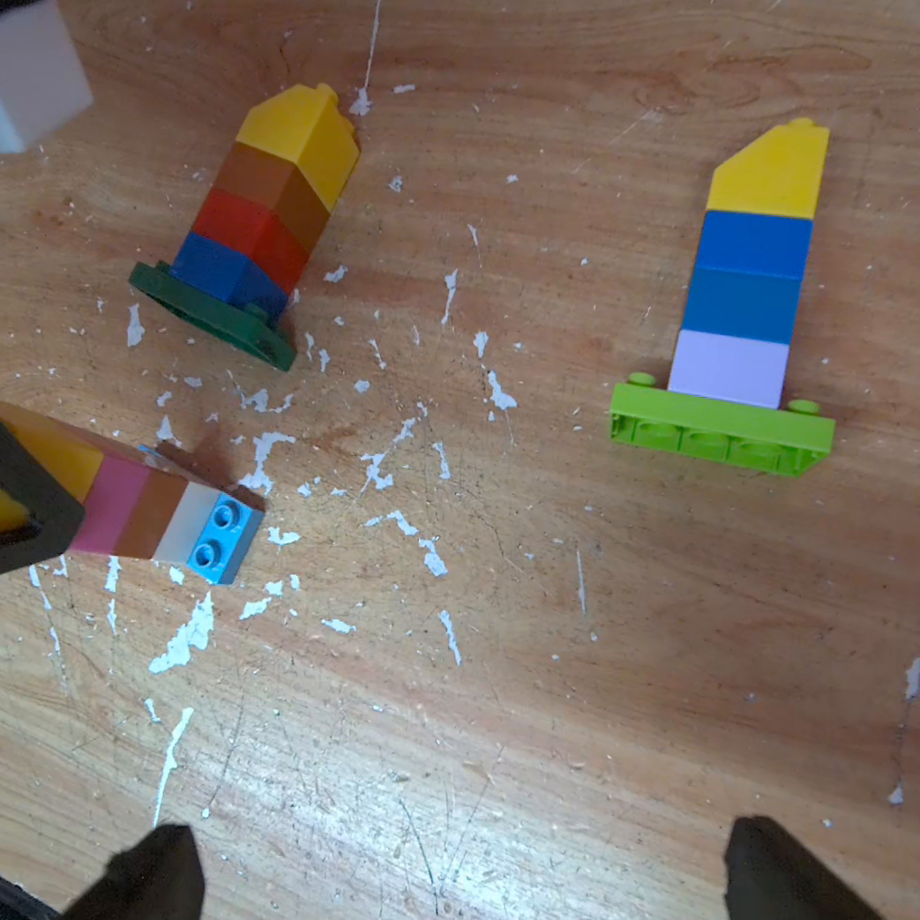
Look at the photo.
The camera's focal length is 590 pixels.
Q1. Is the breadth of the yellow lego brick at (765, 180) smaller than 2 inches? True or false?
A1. True

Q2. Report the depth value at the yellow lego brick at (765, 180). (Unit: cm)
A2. 18.9

